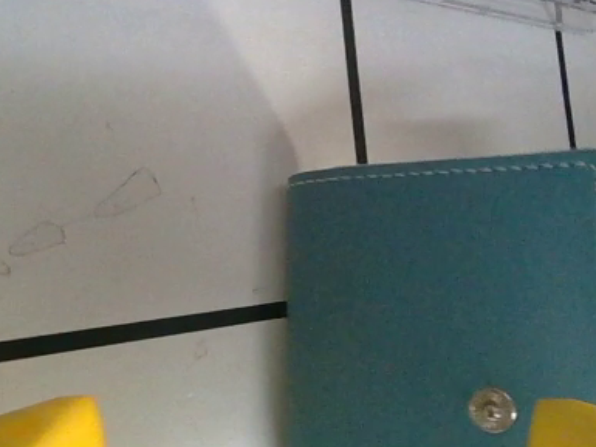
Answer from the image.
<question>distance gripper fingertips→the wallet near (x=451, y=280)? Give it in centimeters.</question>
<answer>4.7 cm.</answer>
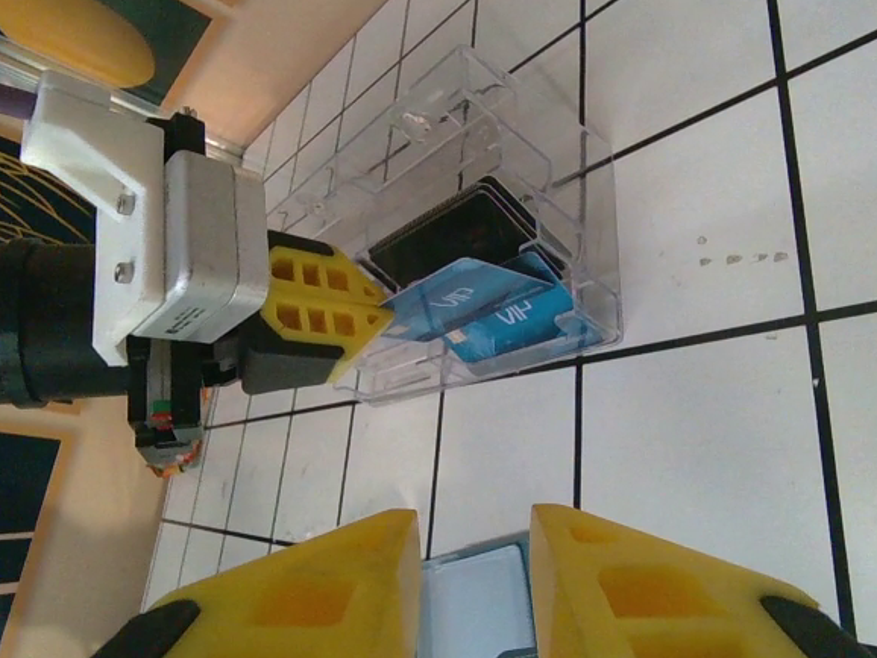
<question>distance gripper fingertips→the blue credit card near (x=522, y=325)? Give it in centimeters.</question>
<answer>18.8 cm.</answer>
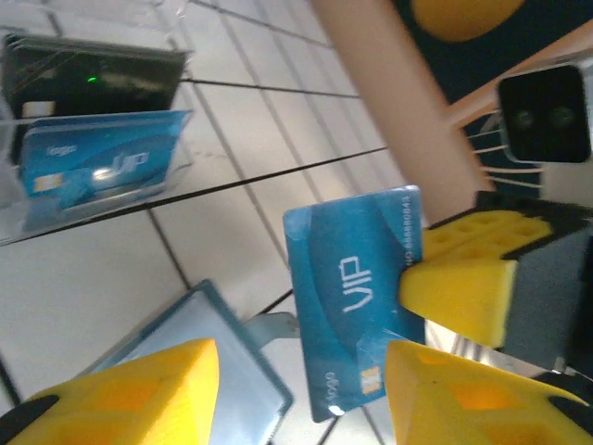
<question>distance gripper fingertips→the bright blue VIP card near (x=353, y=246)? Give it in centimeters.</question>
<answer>5.0 cm.</answer>
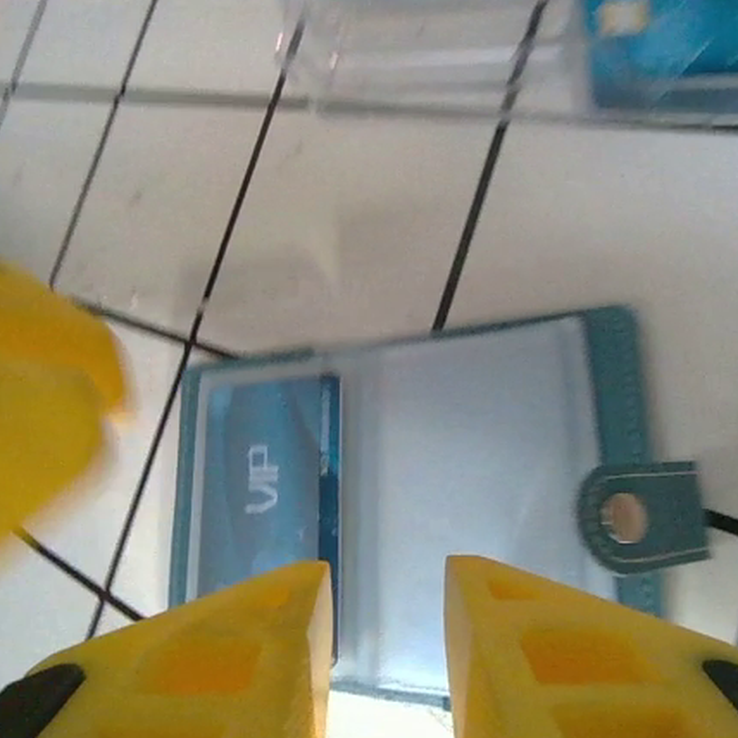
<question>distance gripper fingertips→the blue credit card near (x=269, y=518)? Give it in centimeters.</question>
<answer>12.8 cm.</answer>
